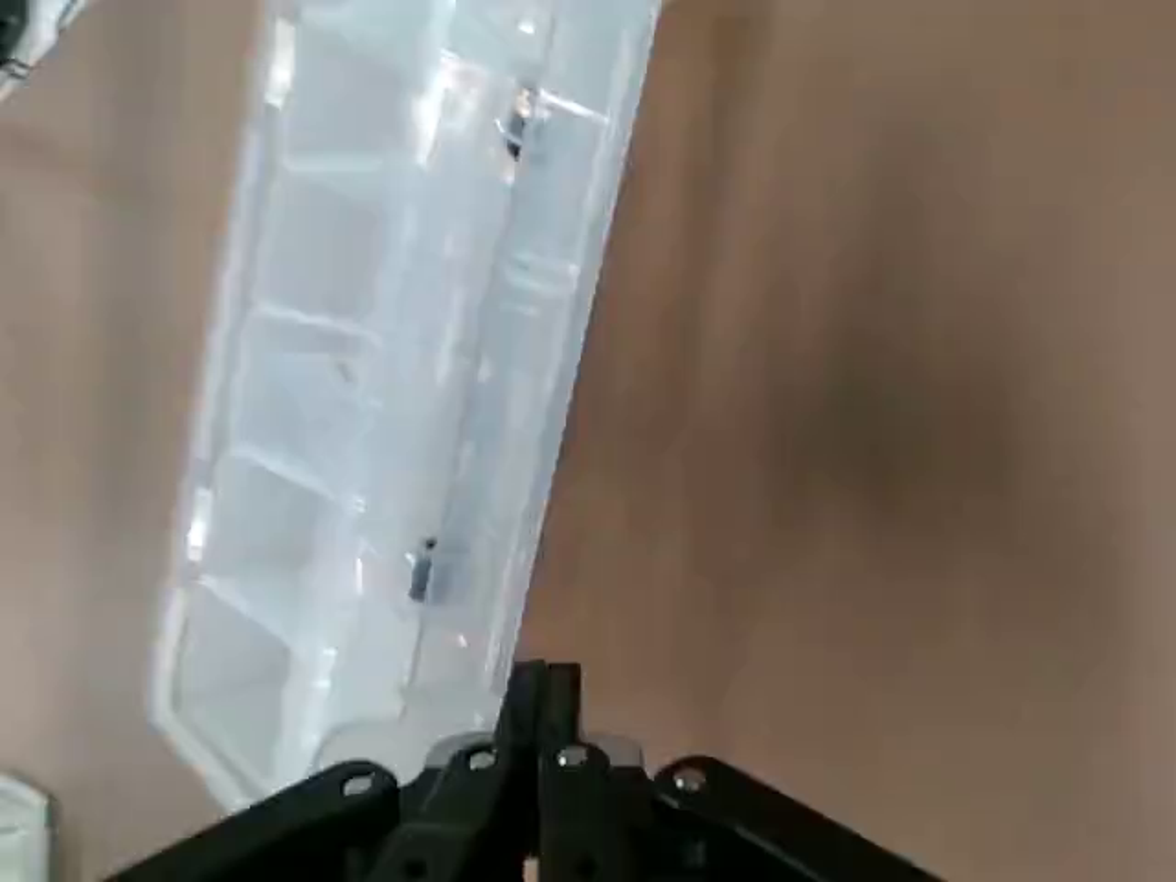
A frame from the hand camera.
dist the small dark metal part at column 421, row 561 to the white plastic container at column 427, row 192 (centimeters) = 13.6
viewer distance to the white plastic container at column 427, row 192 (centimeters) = 26.5
